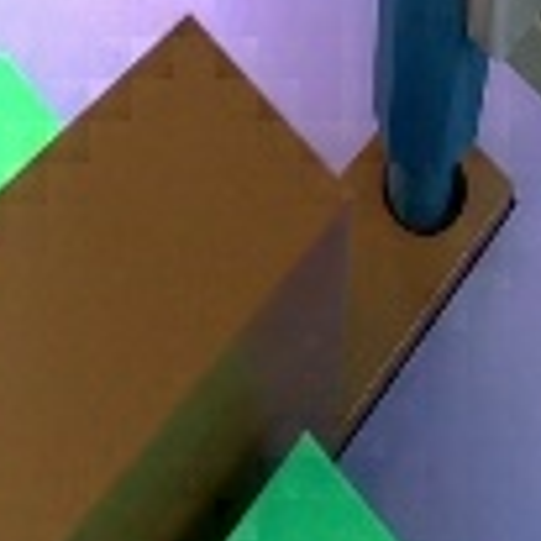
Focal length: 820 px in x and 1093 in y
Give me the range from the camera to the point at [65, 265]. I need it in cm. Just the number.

9.9

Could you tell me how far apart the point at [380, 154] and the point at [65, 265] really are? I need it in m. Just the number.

0.101

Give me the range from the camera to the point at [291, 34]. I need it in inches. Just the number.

8.2

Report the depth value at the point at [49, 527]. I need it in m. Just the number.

0.090

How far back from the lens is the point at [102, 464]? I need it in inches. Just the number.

3.6

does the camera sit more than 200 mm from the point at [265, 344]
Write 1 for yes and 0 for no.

0

